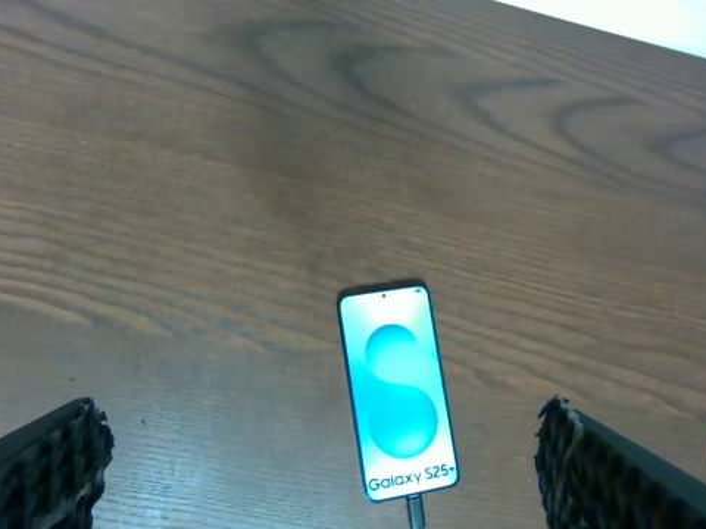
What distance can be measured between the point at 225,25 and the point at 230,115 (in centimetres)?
8.0

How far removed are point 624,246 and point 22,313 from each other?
0.495 meters

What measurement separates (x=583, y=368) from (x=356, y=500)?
21.8cm

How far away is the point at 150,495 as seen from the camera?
32.9 centimetres

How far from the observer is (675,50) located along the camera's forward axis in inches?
19.13

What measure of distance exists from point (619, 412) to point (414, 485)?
191 millimetres

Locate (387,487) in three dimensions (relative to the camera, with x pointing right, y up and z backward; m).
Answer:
(0.025, -0.166, -0.357)

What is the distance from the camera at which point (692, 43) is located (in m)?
0.478

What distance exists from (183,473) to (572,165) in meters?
0.414

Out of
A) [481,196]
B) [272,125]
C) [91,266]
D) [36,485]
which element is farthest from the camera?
[481,196]

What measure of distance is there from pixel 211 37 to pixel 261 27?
4.3 centimetres

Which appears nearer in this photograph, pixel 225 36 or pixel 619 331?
pixel 225 36

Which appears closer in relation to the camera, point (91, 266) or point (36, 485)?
point (36, 485)

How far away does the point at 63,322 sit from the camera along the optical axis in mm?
334

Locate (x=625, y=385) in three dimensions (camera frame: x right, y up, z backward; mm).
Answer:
(232, -104, -417)

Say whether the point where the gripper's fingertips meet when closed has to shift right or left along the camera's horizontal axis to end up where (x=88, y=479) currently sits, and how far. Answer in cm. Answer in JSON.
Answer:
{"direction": "left", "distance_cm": 4.8}

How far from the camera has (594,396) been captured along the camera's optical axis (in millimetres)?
410

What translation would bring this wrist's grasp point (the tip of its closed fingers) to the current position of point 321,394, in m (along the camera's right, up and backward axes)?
(-0.019, -0.065, -0.269)

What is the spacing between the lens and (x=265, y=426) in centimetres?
35.2

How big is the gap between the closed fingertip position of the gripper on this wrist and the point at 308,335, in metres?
0.276

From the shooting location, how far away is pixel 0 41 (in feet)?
1.162

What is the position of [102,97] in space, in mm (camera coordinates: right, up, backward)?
(-197, 131, -364)

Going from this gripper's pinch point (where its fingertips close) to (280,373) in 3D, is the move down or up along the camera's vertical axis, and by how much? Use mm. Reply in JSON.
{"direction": "down", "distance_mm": 49}

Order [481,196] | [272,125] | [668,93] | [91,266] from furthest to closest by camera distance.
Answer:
[668,93], [481,196], [272,125], [91,266]

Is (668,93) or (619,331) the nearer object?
(619,331)

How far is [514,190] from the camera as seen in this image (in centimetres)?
42.5

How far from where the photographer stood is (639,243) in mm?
442
